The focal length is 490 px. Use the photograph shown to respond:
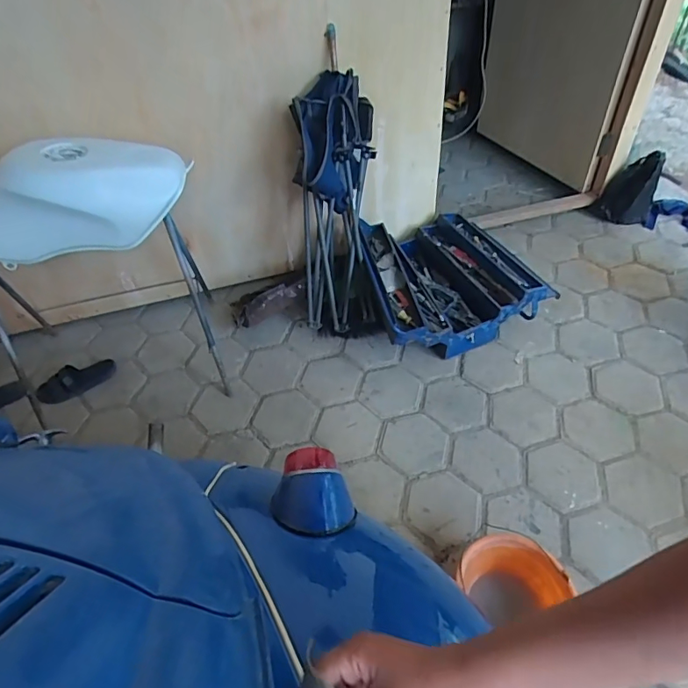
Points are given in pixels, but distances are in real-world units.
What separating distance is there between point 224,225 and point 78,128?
53.6cm

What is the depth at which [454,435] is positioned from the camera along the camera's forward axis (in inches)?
56.57

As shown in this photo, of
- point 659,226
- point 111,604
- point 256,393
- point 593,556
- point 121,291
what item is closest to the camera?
point 111,604

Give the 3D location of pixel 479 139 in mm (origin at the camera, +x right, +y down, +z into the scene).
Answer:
(718, -1081, 2614)

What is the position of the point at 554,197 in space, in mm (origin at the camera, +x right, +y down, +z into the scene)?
(910, -633, 2135)

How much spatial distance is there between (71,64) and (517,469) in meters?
1.703

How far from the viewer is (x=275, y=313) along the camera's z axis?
5.722 feet

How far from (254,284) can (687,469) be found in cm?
151.7

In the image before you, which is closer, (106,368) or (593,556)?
(593,556)

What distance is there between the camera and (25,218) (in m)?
1.250

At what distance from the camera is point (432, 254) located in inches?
73.05

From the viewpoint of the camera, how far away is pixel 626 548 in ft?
3.934

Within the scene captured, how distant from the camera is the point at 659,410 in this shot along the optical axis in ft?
4.818

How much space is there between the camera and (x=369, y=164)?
5.169 feet

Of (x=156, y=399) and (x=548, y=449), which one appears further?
(x=156, y=399)

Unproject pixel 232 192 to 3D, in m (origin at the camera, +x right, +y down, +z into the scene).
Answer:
(-0.392, -0.530, 1.728)

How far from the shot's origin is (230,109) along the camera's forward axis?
1513 millimetres

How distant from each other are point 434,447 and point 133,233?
1.011 metres

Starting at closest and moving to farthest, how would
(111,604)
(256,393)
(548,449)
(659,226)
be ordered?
(111,604)
(548,449)
(256,393)
(659,226)

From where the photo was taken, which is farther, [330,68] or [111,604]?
[330,68]

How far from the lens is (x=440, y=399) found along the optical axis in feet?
5.043

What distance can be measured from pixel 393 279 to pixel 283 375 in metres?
0.485

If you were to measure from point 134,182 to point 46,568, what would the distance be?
1162mm
